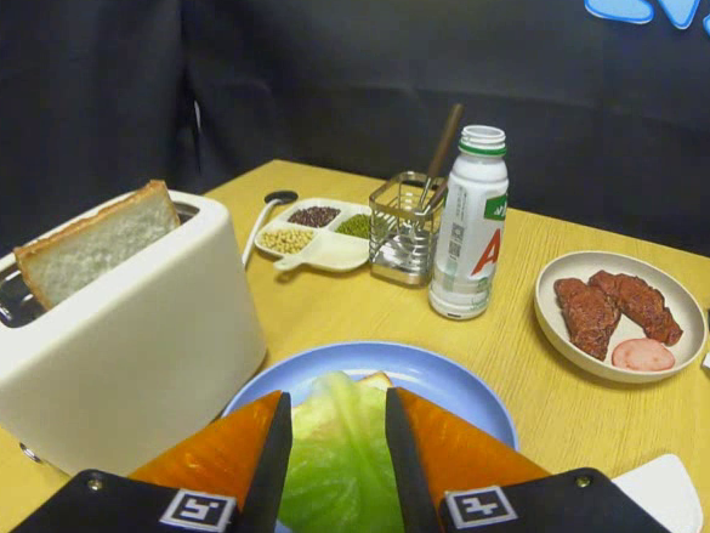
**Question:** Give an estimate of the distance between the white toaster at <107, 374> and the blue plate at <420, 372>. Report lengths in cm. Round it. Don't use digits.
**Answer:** Twenty-two centimetres

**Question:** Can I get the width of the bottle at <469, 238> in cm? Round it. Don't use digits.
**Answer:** Five centimetres

